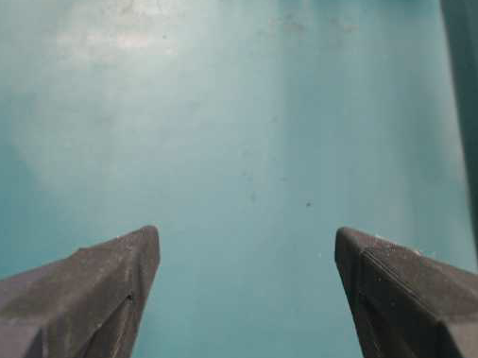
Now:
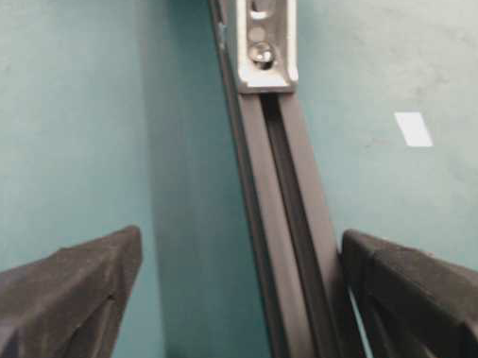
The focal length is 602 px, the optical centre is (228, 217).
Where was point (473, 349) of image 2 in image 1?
on the gripper
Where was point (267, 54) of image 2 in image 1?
out of view
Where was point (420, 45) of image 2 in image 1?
out of view
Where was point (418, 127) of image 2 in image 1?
out of view
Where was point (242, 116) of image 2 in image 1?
out of view
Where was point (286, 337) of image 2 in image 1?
out of view
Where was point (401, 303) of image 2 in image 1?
on the gripper
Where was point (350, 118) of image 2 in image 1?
out of view
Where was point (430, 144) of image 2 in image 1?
out of view
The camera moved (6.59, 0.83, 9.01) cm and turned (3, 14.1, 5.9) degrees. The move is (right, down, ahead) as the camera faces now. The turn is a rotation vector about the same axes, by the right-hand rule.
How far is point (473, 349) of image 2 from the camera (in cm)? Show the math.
Match in image 1: it moves with the camera, so can't triangulate
Estimated depth: about 8.9 cm
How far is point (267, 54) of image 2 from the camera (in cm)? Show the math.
Match in image 1: out of view, so can't triangulate
Estimated depth: about 19.2 cm
